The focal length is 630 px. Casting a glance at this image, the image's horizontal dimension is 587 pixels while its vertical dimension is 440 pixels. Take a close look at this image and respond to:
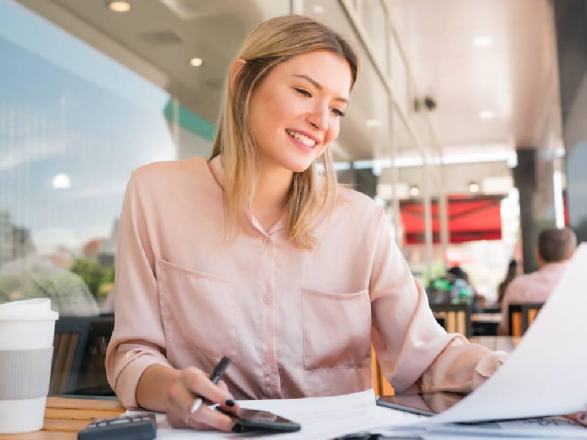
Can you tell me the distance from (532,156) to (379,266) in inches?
471

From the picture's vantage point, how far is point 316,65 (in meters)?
1.14

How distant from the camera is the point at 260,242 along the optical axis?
3.82 ft

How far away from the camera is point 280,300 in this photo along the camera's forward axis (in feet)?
3.77

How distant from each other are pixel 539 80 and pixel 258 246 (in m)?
8.05

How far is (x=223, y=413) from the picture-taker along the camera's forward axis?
2.40 ft

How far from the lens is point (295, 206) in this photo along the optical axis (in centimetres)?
122

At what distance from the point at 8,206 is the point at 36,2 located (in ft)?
2.60

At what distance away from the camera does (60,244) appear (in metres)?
2.67

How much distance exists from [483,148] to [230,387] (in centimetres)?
1194

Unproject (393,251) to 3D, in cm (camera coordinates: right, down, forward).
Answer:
(20, 6, 124)

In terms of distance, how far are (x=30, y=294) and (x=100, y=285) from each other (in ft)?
1.83

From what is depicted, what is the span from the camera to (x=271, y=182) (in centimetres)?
124

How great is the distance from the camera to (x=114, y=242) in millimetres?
3113

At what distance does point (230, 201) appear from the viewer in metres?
1.18

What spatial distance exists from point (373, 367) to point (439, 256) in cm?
966

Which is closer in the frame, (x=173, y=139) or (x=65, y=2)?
(x=65, y=2)

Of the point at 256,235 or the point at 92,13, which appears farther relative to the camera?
the point at 92,13

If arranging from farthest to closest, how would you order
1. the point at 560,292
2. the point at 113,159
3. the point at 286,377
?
the point at 113,159 > the point at 286,377 > the point at 560,292

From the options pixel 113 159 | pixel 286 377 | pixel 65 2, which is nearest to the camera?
pixel 286 377

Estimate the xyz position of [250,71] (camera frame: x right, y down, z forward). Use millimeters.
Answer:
(-83, -284, 1207)

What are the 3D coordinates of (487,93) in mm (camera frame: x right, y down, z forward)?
(2755, -1804, 8877)

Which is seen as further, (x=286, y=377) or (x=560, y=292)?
(x=286, y=377)
